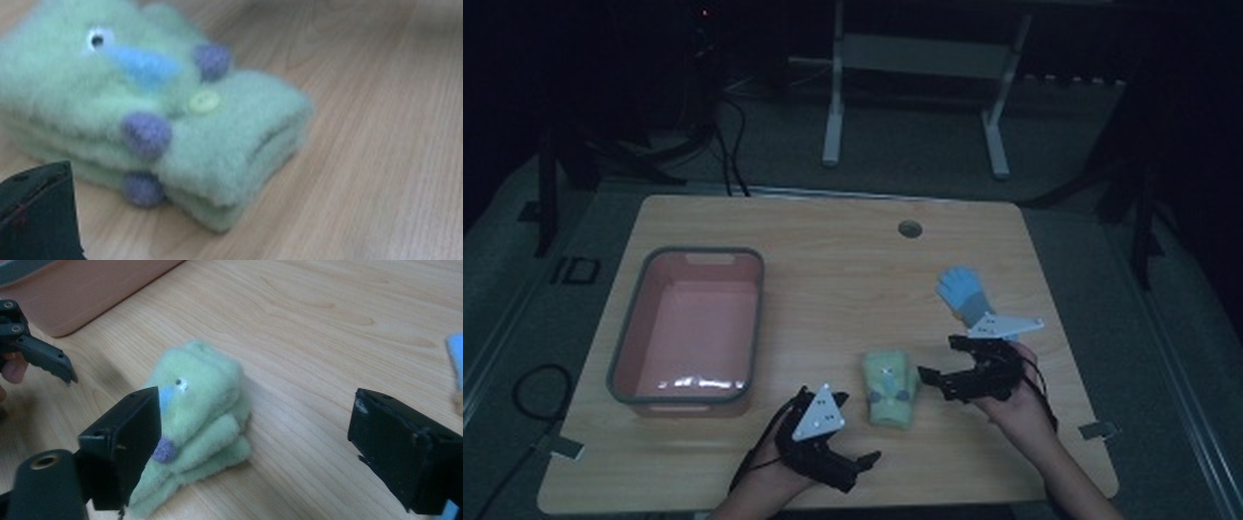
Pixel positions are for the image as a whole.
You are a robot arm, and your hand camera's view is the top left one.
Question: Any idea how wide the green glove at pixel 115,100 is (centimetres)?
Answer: Something like 10.4cm.

